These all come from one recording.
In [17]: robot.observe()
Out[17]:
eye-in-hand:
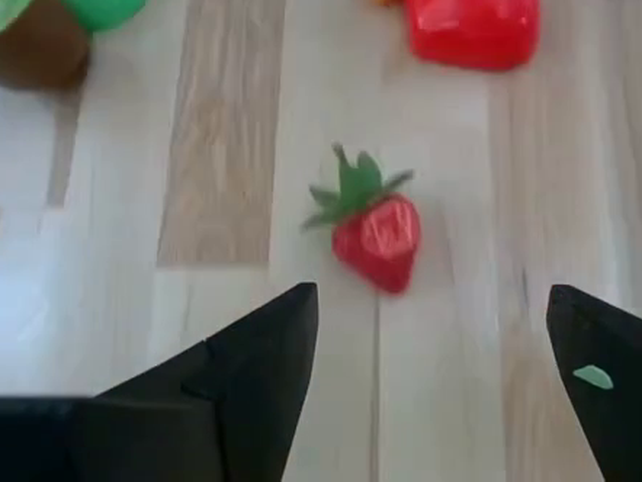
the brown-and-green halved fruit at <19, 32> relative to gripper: 15 centimetres to the left; 6 centimetres up; 9 centimetres forward
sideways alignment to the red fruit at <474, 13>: 2 centimetres to the right
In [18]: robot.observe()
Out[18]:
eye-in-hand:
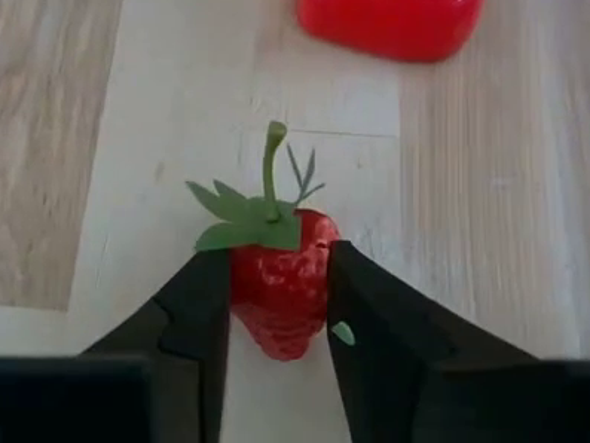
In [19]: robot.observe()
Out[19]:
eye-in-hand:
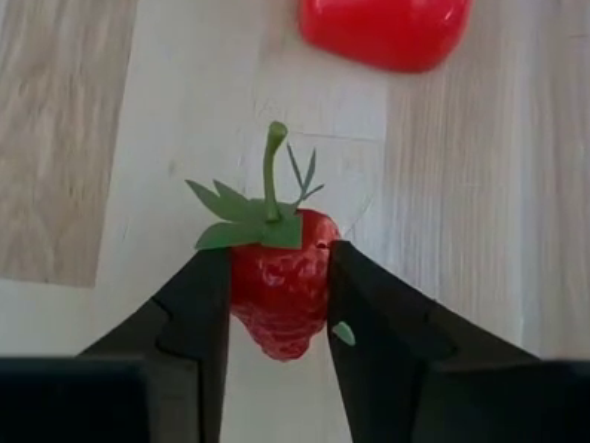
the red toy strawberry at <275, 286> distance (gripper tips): 1 centimetre
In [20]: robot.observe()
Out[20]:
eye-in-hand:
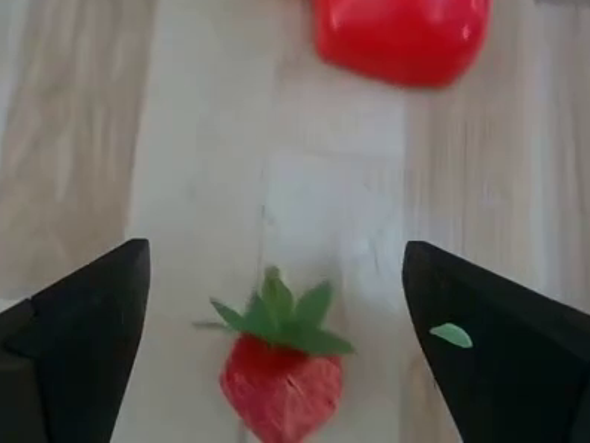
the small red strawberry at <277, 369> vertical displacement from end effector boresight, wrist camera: 3 centimetres down
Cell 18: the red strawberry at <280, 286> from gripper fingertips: 1 centimetre
